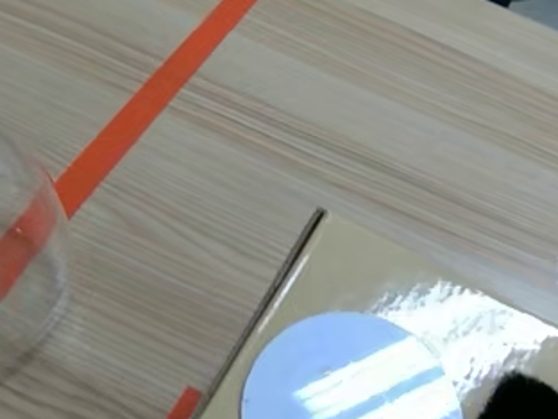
<question>Could you estimate how far the paddle near (349, 418) is from the camera? A rough figure will do.</question>
<answer>221 millimeters.</answer>
<question>Which one is more in the foreground, the box near (492, 328) or the surface at (192, 151)?</question>
<answer>The box near (492, 328).</answer>
<question>How far is the surface at (167, 316) from me, looking through this camera? A rough figure will do.</question>
<answer>348 millimeters.</answer>
<question>What's the range from the camera to the surface at (122, 6)? A rough figure will do.</question>
<answer>475 millimeters.</answer>
<question>Work out how far the paddle near (349, 418) is from the surface at (192, 151). A rough figure will do.</question>
<answer>226 millimeters.</answer>
<question>am i right that the surface at (303, 76) is further from camera than the surface at (156, 194)
Reply YES or NO.</question>
<answer>YES.</answer>
<question>In the actual world, the surface at (156, 194) is how far from the box near (492, 328)? A rough figure will do.</question>
<answer>210 millimeters.</answer>
<question>The surface at (512, 140) — depth? A rough figure will do.</question>
<answer>445 millimeters.</answer>
